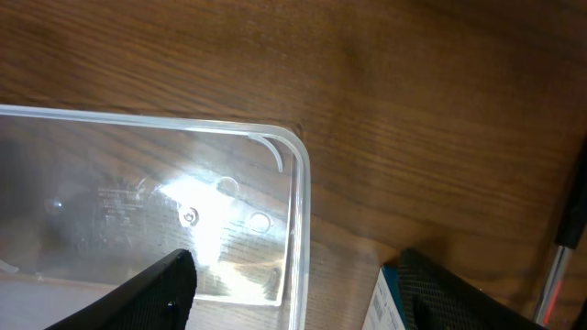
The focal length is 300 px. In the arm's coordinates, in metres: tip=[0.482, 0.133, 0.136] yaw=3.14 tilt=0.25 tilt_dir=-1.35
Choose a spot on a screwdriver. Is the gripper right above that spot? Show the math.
Screwdriver: pixel (571, 225)
Spot straight below the gripper: (302, 174)
Gap right in the image: about 0.193 m
Gap up in the image: about -0.030 m
Image right, in the arm's axes = (cos(yaw), sin(yaw)) = (cos(3.14), sin(3.14)) = (-1.000, 0.002)
Image up, in the arm's axes = (-sin(yaw), cos(yaw)) = (-0.002, -1.000)
Move = gap right * image right + gap up * image up = 0.193 * (-1.000, 0.002) + (-0.030) * (-0.002, -1.000) = (-0.193, 0.030) m
New position = tip + move = (0.482, 0.133) + (-0.193, 0.030) = (0.289, 0.163) m
Distance to move = sqrt((-0.193)^2 + 0.030^2) = 0.195 m
Lined up (within 0.02 m)? 0.195 >= 0.02, so no
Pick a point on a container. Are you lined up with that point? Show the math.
Container: pixel (129, 187)
Spot straight below the gripper: (302, 174)
Gap right in the image: about -0.146 m
Gap up in the image: about -0.014 m
Image right, in the arm's axes = (cos(yaw), sin(yaw)) = (cos(3.14), sin(3.14)) = (-1.000, 0.002)
Image up, in the arm's axes = (-sin(yaw), cos(yaw)) = (-0.002, -1.000)
Move = gap right * image right + gap up * image up = -0.146 * (-1.000, 0.002) + (-0.014) * (-0.002, -1.000) = (0.146, 0.014) m
New position = tip + move = (0.482, 0.133) + (0.146, 0.014) = (0.628, 0.147) m
Distance to move = sqrt(0.146^2 + 0.014^2) = 0.147 m
Lined up (within 0.02 m)? 0.147 >= 0.02, so no
